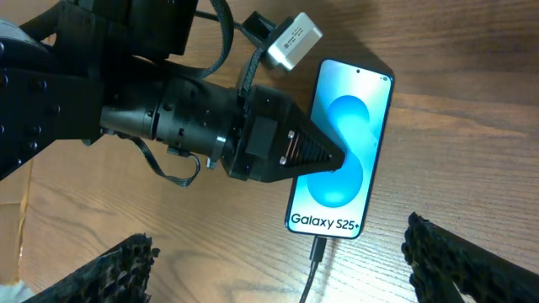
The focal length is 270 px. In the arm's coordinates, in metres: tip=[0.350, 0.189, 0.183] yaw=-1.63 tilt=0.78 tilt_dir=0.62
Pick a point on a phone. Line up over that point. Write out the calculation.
Phone: pixel (326, 211)
Where the gripper would land: (376, 214)
Offset right in the picture ≈ -0.038 m
Offset up in the picture ≈ 0.003 m
Picture right, in the arm's axes = (cos(yaw), sin(yaw)) = (cos(-1.63), sin(-1.63)) = (-0.059, -0.998)
Picture up, in the arm's axes = (-sin(yaw), cos(yaw)) = (0.998, -0.059)
Move = offset right × picture right + offset up × picture up = -0.038 × (-0.059, -0.998) + 0.003 × (0.998, -0.059) = (0.005, 0.038) m
Target = tip + move = (0.350, 0.189) + (0.005, 0.038) = (0.355, 0.227) m
Length of the move = √(0.005² + 0.038²) = 0.038 m
Lined up before the move (within 0.02 m)? 0.038 ≥ 0.02, so no
